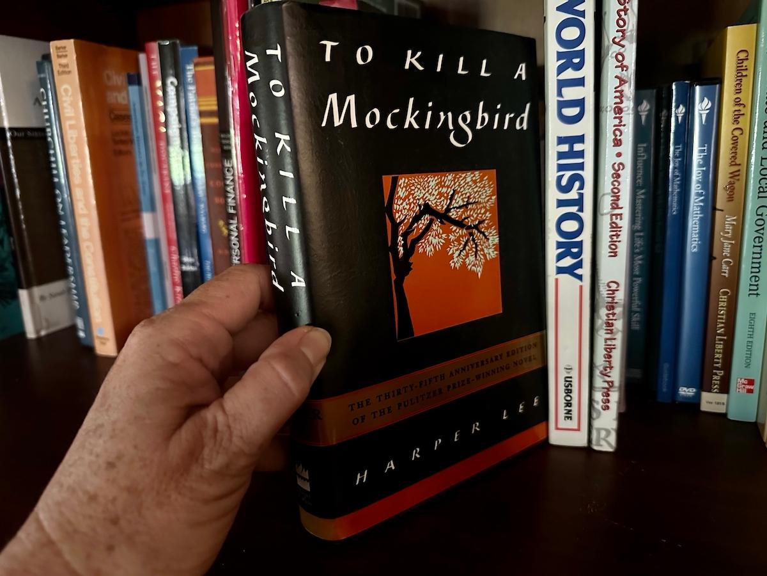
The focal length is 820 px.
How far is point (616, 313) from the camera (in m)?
0.443
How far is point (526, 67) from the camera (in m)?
0.449
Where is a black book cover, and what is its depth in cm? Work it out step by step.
Position in the image: (180, 162)
Edge pixels: (169, 40), (192, 288)
Apparent span = √((192 - 169)² + (288 - 40)²) = 249 px
Real span ≈ 16.9 cm
Depth = focal length × real span / apparent span = 820 × 16.9 / 249 = 55.7 cm
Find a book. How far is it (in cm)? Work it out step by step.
Position in the image: (728, 206)
Edge pixels: (716, 411), (737, 27)
Apparent span = √((737 - 716)² + (411 - 27)²) = 385 px
Real span ≈ 21.6 cm
Depth = focal length × real span / apparent span = 820 × 21.6 / 385 = 46.0 cm
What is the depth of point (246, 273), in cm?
44.2
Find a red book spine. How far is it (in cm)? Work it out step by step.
Position in the image: (162, 166)
Edge pixels: (151, 42), (176, 303)
Apparent span = √((176 - 151)² + (303 - 42)²) = 262 px
Real span ≈ 18.1 cm
Depth = focal length × real span / apparent span = 820 × 18.1 / 262 = 56.6 cm
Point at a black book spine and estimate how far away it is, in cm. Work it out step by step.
Position in the image: (277, 160)
Edge pixels: (261, 6), (293, 326)
Apparent span = √((293 - 261)² + (326 - 6)²) = 322 px
Real span ≈ 15.1 cm
Depth = focal length × real span / apparent span = 820 × 15.1 / 322 = 38.5 cm
